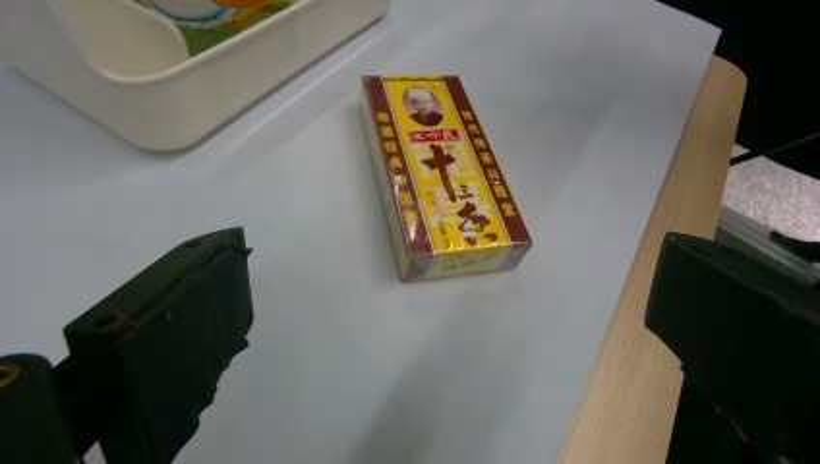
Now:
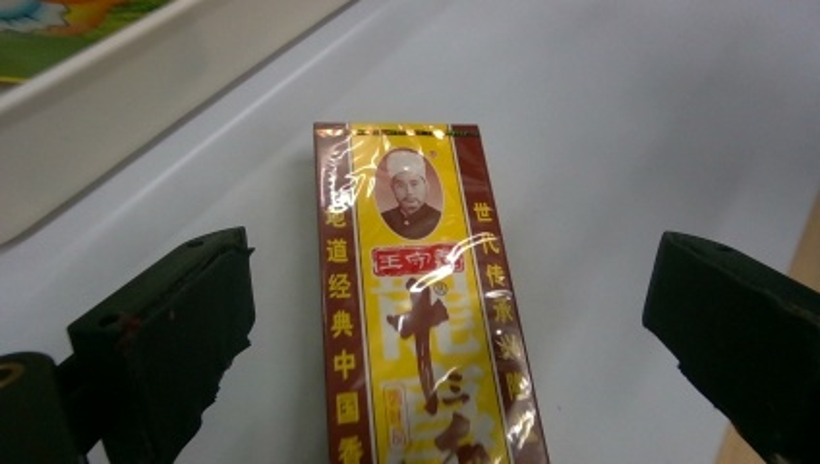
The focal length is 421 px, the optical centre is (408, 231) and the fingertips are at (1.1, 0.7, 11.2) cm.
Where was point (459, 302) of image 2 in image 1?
[460, 154]
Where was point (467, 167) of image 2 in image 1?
[454, 94]
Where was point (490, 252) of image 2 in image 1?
[474, 133]
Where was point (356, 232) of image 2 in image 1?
[396, 124]
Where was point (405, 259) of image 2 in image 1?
[426, 135]
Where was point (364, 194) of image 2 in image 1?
[397, 107]
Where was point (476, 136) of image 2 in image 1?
[457, 81]
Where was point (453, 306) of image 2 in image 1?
[457, 156]
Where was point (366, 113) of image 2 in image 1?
[392, 73]
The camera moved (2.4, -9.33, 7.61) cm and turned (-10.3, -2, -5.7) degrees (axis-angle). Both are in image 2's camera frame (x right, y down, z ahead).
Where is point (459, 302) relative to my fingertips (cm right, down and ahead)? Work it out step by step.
Match in image 1: (460, 154)
Lens distortion: small
With the camera's turn undone = (460, 154) rotated by (10.3, 2, 5.7) degrees = (490, 78)
Disparity in y = 78 - 302 = -224 px
Pixels from centre = 78 - 231 = -153 px
Depth = (focal length * move down - pixels from centre * move ahead) / disparity = (421 * (-9.33) - (-153) * 7.61) / (-224) = (-3927.93 - (-1164.33)) / (-224) = -2763.6 / (-224) = 12.3 cm
Right of the camera = (x - centre x) * depth / focal length = (459 - 408) * 12.3 / 421 = 1.5 cm
Down from the camera = (y - centre y) * depth / focal length = (302 - 231) * 12.3 / 421 = 2.1 cm
Offset = (right, down, depth) - fingertips = (1.5, 2.1, 12.3) - (1.1, 0.7, 11.2) = (0.4, 1.4, 1.1) cm
Between the fingers? maybe
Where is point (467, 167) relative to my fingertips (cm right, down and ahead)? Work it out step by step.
Match in image 1: (454, 94)
Lens distortion: small
With the camera's turn undone = (454, 94) rotated by (10.3, 2, 5.7) degrees = (492, 10)
Disparity in y = 10 - 167 = -157 px
Pixels from centre = 10 - 231 = -221 px
Depth = (focal length * move down - pixels from centre * move ahead) / disparity = (421 * (-9.33) - (-221) * 7.61) / (-157) = (-3927.93 - (-1681.81)) / (-157) = -2246.12 / (-157) = 14.3 cm
Right of the camera = (x - centre x) * depth / focal length = (467 - 408) * 14.3 / 421 = 2.0 cm
Down from the camera = (y - centre y) * depth / focal length = (167 - 231) * 14.3 / 421 = -2.2 cm
Offset = (right, down, depth) - fingertips = (2.0, -2.2, 14.3) - (1.1, 0.7, 11.2) = (0.9, -2.9, 3.1) cm
Between the fingers? no
